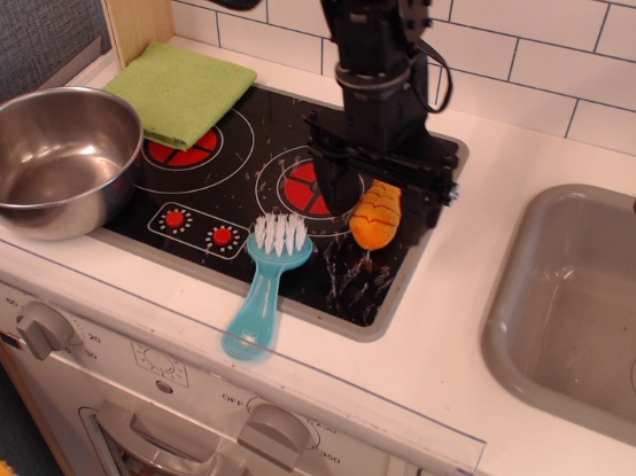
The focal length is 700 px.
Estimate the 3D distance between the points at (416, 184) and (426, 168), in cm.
1.2
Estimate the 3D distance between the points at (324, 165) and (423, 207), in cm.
6.9
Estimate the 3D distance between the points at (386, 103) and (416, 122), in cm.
3.9
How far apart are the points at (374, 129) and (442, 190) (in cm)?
5.1
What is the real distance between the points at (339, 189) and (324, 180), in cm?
1.3
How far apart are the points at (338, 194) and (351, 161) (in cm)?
3.0
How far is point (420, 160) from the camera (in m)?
0.378
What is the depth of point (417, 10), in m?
0.355
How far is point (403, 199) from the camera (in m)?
0.394
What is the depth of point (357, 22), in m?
0.347
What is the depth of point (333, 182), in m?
0.433
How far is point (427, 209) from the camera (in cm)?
39.4
